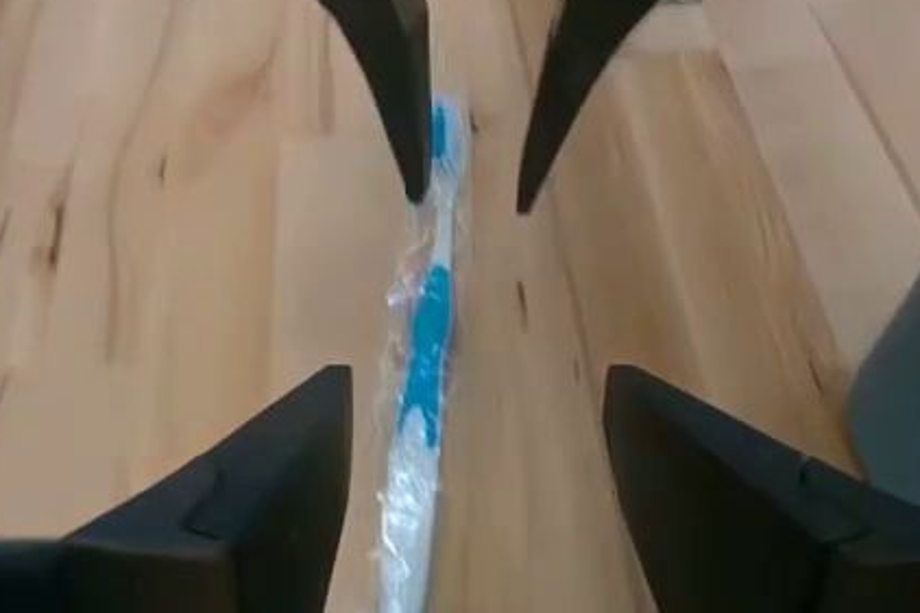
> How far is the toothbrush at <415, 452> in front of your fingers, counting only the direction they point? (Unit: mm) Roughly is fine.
In the pointing direction, the distance still to close between the jaws and the toothbrush at <415, 452> is 77 millimeters.
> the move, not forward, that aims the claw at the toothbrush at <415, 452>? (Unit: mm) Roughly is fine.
Depth aside, aligning with the toothbrush at <415, 452> needs a move of 14 millimeters to the left and 66 millimeters down.
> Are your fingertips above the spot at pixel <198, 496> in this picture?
Yes.
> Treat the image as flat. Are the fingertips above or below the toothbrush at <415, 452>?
The fingertips appear above the toothbrush at <415, 452> in the image.
